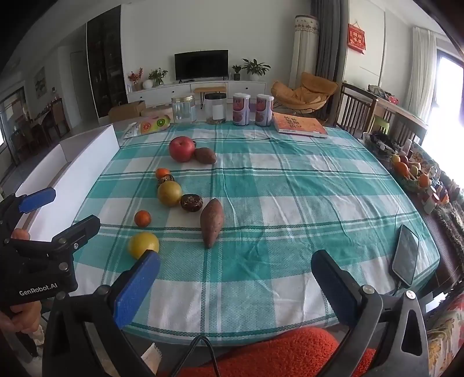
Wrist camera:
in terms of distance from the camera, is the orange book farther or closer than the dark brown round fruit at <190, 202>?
farther
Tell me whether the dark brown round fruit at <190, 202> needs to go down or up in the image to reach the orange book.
up
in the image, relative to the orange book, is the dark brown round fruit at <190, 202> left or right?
left
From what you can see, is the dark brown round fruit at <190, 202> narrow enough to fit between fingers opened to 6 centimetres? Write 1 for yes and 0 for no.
1
